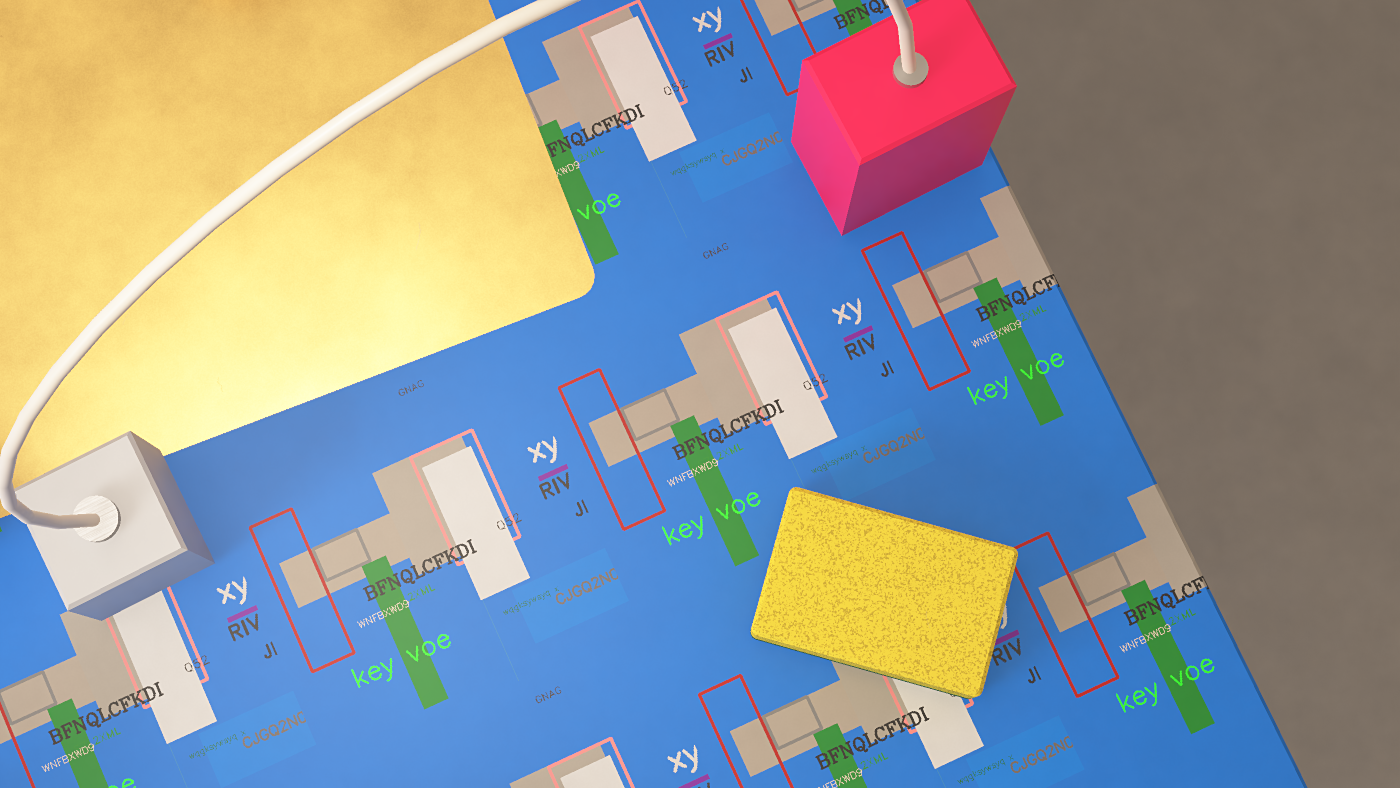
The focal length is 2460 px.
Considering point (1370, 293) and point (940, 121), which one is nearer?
point (940, 121)

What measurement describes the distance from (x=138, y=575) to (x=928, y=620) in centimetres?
36.4

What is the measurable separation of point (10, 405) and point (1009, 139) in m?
1.148

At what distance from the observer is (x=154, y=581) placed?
3.777 ft

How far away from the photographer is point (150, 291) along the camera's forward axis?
1207 mm

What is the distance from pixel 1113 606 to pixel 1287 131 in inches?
42.02

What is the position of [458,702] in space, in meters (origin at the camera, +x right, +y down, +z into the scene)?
(-0.115, 0.147, 1.175)

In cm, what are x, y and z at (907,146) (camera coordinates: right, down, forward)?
(9.2, -10.9, 108.6)

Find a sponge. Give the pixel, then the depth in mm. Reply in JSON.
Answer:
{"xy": [884, 593], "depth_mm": 1150}

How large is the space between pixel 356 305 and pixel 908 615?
0.309 m

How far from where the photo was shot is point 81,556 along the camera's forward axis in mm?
1118

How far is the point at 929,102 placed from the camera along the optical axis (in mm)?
1077

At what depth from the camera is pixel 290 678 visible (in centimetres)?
117.7

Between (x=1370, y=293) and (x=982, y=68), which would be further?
(x=1370, y=293)

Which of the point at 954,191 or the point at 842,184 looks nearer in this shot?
the point at 842,184

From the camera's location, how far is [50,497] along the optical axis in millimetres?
1122

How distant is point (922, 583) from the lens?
1.151 m

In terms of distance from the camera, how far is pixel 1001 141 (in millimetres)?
2145
